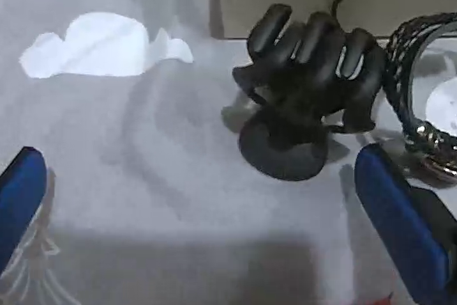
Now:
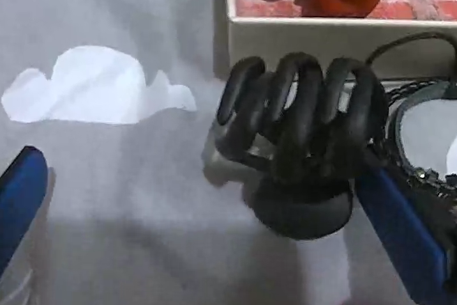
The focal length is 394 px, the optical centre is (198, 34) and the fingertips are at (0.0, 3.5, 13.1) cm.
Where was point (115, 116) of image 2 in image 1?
[122, 69]
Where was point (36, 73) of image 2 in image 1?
[52, 36]
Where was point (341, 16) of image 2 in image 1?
out of view
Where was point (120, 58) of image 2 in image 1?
[127, 22]
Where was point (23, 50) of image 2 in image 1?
[40, 19]
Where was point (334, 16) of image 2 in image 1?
out of view
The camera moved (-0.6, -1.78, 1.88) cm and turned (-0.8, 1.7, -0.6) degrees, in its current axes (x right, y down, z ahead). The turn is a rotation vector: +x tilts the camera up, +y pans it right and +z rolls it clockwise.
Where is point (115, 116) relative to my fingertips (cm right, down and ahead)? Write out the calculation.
Same point in image 1: (122, 69)
Lens distortion: small
With the camera's turn undone = (122, 69) rotated by (0.8, -1.7, 0.6) degrees = (110, 63)
Disparity in y = 63 - 116 = -53 px
Pixels from centre = 63 - 34 = 29 px
Depth = (focal length * move down - pixels from centre * move ahead) / disparity = (394 * (-1.78) - 29 * 1.88) / (-53) = (-701.32 - 54.52) / (-53) = -755.84 / (-53) = 14.3 cm
Right of the camera: about -3.1 cm
Down from the camera: about 3.1 cm
Offset = (right, down, depth) - fingertips = (-3.1, 3.1, 14.3) - (0.0, 3.5, 13.1) = (-3.1, -0.4, 1.2) cm
Between the fingers? maybe
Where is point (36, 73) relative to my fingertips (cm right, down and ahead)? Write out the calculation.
Same point in image 1: (52, 36)
Lens distortion: large, but it mostly cancels out here
With the camera's turn undone = (52, 36) rotated by (0.8, -1.7, 0.6) degrees = (39, 29)
Disparity in y = 29 - 73 = -44 px
Pixels from centre = 29 - 34 = -5 px
Depth = (focal length * move down - pixels from centre * move ahead) / disparity = (394 * (-1.78) - (-5) * 1.88) / (-44) = (-701.32 - (-9.4)) / (-44) = -691.92 / (-44) = 15.7 cm
Right of the camera: about -6.9 cm
Down from the camera: about 1.6 cm
Offset = (right, down, depth) - fingertips = (-6.9, 1.6, 15.7) - (0.0, 3.5, 13.1) = (-6.9, -1.9, 2.6) cm
Between the fingers? no
